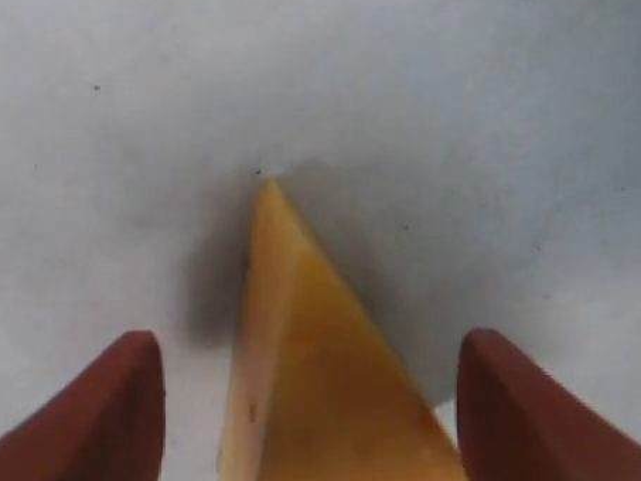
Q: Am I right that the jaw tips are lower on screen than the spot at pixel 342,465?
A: no
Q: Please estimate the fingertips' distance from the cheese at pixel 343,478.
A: 1.6 centimetres
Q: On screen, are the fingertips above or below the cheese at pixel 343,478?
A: above
